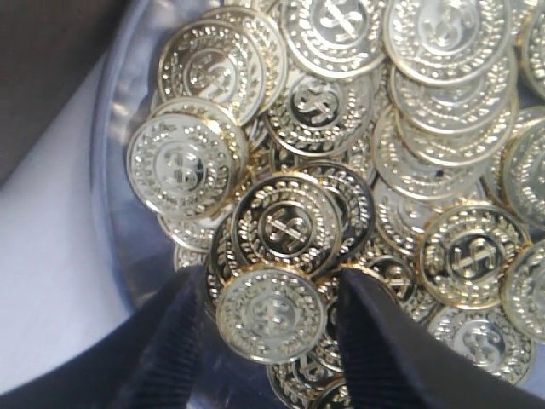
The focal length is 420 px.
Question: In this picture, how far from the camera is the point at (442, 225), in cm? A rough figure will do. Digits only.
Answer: 13

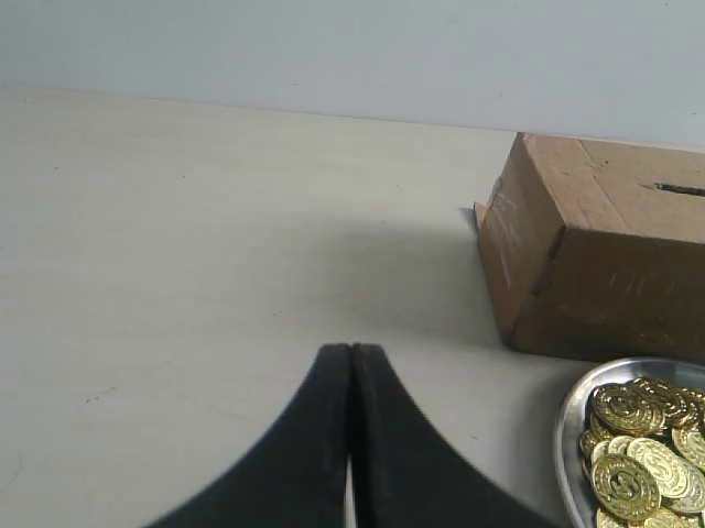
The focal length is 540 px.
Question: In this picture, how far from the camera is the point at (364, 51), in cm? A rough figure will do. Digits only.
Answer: 62

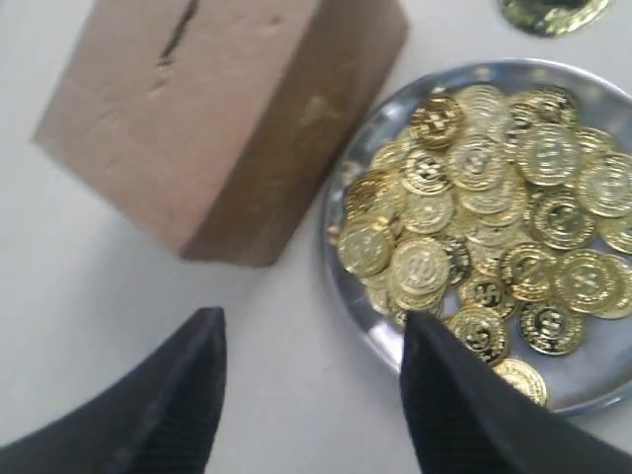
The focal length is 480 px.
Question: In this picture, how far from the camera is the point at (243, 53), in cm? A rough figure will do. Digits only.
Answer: 24

